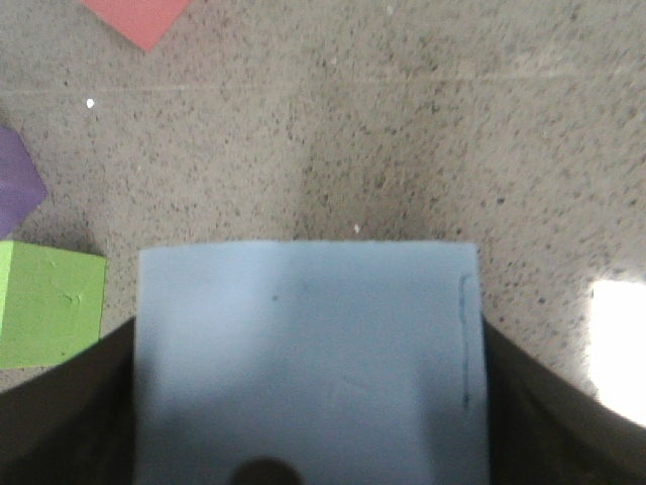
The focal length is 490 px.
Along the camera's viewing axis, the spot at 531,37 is 237 millimetres out.
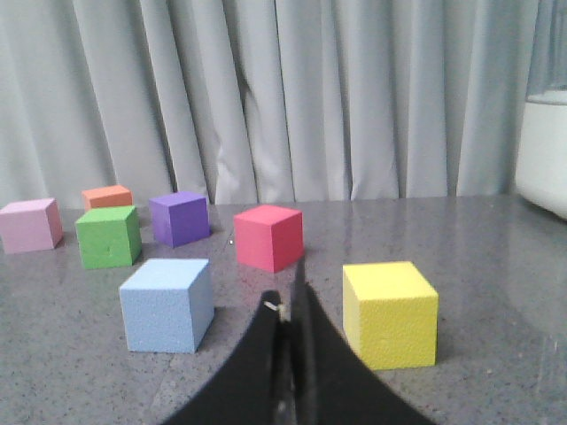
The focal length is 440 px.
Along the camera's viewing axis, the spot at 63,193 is 831 millimetres out.
